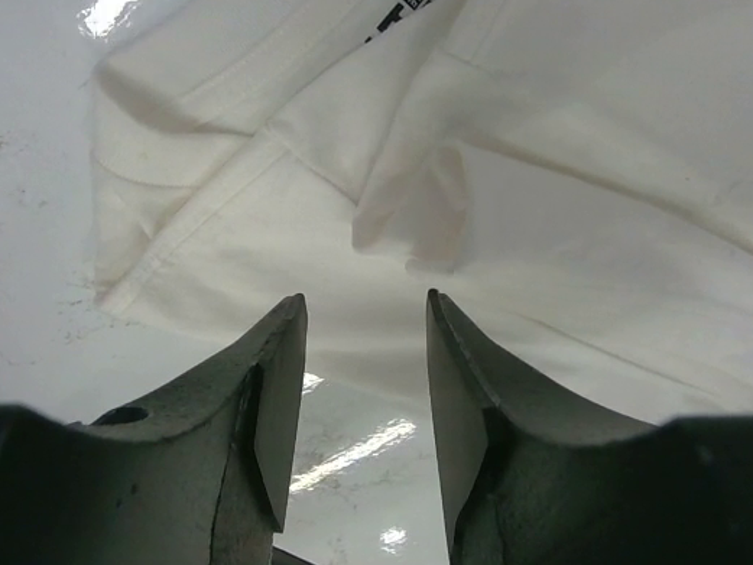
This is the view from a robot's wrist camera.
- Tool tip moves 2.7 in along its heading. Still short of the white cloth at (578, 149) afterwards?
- No.
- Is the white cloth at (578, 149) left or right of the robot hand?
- Right.
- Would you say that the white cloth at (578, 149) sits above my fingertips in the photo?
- Yes.
